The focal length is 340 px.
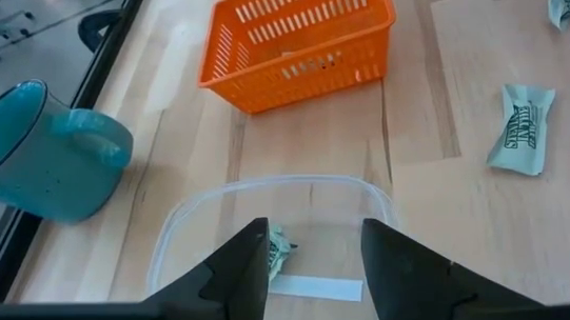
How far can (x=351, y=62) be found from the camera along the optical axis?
0.251 metres

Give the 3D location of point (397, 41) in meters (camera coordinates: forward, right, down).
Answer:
(0.287, 0.094, -0.098)

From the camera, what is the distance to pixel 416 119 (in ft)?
0.790

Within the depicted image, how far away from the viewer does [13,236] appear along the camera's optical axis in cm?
33.3

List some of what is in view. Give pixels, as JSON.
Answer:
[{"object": "clear plastic bin", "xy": [182, 239]}]

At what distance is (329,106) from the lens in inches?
10.99

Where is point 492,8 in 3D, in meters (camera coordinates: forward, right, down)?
(0.265, 0.160, -0.116)

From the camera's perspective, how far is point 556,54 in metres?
0.224

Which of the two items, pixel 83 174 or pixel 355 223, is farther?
pixel 83 174

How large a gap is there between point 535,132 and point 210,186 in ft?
0.758

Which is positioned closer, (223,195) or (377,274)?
(377,274)

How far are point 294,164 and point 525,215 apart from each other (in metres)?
0.150

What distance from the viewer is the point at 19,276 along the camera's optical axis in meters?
0.325

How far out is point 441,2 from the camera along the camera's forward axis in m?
0.290

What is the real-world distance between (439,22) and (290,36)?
135 millimetres

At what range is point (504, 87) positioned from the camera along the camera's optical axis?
22.1 centimetres

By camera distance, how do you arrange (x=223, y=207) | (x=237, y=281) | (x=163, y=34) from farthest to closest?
(x=163, y=34), (x=223, y=207), (x=237, y=281)

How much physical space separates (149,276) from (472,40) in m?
0.304
